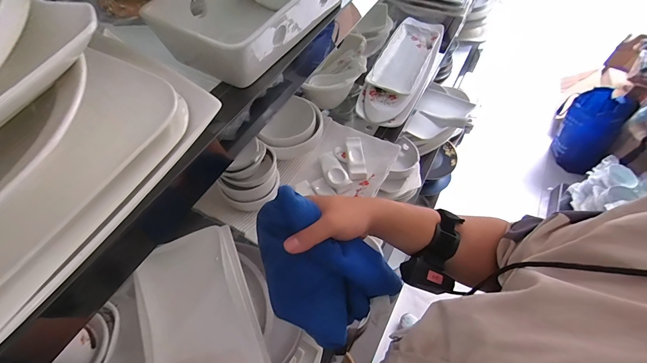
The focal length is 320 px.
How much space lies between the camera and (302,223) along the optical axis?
382mm

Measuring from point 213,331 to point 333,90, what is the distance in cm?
53.4

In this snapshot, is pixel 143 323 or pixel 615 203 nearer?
pixel 143 323

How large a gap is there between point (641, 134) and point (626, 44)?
0.696 metres

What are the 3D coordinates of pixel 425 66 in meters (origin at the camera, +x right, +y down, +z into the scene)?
(0.266, -0.300, 0.843)

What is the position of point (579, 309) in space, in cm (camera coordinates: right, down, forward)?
(17.4, 8.7, 22.1)

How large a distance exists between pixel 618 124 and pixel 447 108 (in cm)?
116.0

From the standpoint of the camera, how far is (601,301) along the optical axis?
8.44 inches

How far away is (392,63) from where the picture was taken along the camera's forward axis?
849 millimetres

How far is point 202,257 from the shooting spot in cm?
52.7

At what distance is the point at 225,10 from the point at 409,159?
70.3 centimetres

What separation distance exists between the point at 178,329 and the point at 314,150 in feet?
1.282

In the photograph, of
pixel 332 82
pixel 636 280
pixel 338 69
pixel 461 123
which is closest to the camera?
pixel 636 280

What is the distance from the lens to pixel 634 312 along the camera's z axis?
0.654 feet

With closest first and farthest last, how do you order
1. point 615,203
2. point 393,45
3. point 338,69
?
point 338,69, point 393,45, point 615,203

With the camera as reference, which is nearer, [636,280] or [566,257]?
[636,280]

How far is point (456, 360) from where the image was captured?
0.271 meters

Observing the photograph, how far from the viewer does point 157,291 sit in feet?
1.638

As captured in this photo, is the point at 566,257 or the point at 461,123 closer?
the point at 566,257

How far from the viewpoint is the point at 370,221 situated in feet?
1.275

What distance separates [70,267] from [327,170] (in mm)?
445

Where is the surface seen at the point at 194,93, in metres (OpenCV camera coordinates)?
(-0.116, -0.079, 0.291)

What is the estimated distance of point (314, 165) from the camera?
2.264 feet
